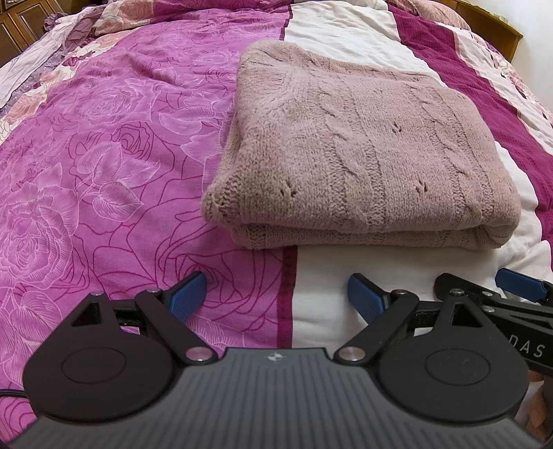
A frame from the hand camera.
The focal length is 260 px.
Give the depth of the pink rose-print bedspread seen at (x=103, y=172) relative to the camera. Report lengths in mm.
175
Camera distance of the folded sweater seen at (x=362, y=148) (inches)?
5.4
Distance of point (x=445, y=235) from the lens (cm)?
14.5
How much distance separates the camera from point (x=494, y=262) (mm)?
150
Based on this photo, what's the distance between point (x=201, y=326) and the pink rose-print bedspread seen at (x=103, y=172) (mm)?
146
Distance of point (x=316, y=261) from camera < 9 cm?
No
